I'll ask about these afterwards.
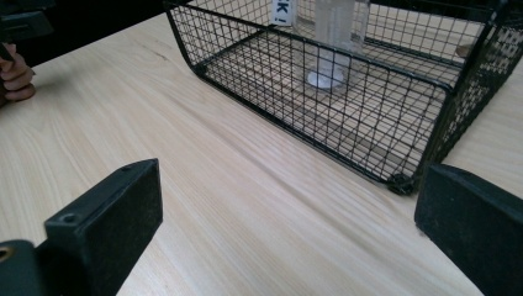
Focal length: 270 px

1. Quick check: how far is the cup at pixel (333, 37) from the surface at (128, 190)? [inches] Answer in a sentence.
As the crow flies, the cup at pixel (333, 37) to the surface at (128, 190) is 9.1in.
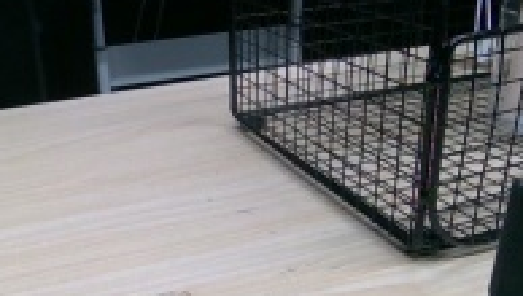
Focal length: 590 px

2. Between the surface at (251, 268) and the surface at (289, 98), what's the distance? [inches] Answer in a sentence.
A string stretched from the surface at (251, 268) to the surface at (289, 98) would measure 9.8in.
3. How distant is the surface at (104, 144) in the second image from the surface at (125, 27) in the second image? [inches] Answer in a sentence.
The distance of the surface at (125, 27) in the second image from the surface at (104, 144) in the second image is about 79.6in.
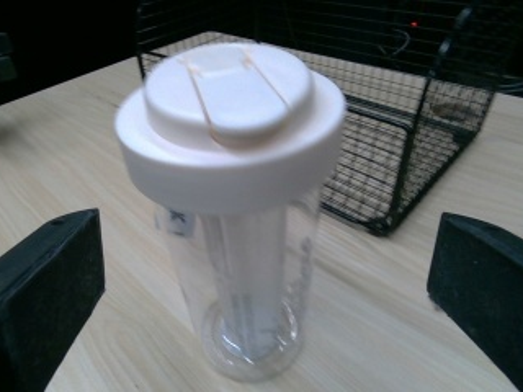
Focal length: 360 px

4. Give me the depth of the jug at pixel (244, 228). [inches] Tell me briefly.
The jug at pixel (244, 228) is at a depth of 4.9in.
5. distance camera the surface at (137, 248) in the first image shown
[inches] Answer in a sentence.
The camera's distance to the surface at (137, 248) in the first image shown comes out to 3.0in.
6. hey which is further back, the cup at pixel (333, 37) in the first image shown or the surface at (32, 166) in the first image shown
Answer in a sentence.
Seen from the camera, of the cup at pixel (333, 37) in the first image shown and the surface at (32, 166) in the first image shown the further one is the surface at (32, 166) in the first image shown.
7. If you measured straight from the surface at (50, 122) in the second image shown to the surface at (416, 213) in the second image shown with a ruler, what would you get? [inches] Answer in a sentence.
From the surface at (50, 122) in the second image shown to the surface at (416, 213) in the second image shown it is 12.0in.
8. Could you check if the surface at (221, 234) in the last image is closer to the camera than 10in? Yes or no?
yes
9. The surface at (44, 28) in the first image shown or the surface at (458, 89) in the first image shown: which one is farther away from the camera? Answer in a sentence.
When the surface at (44, 28) in the first image shown and the surface at (458, 89) in the first image shown are compared by camera distance, the farther is the surface at (44, 28) in the first image shown.
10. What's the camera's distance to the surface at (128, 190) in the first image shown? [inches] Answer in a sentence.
Relative to the camera, the surface at (128, 190) in the first image shown sits at a depth of 2.8in.
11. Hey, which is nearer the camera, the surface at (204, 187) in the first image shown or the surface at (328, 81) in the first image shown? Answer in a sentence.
In the depth comparison of the surface at (204, 187) in the first image shown and the surface at (328, 81) in the first image shown, the closer one is the surface at (204, 187) in the first image shown.
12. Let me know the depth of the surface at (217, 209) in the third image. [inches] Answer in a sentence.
Measured from the camera, the surface at (217, 209) in the third image is 4.3in away.
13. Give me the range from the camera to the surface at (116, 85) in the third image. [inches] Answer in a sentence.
The surface at (116, 85) in the third image has a depth from the camera of 22.5in.
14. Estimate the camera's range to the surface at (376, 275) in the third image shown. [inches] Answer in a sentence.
The depth of the surface at (376, 275) in the third image shown is 10.7in.
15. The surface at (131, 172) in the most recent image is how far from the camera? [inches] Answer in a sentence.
The surface at (131, 172) in the most recent image lies at roughly 4.7in from the camera.
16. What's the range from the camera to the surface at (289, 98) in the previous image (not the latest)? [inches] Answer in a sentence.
The camera sees the surface at (289, 98) in the previous image (not the latest) at a depth of 19.6in.
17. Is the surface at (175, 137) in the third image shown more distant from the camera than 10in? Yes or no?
no
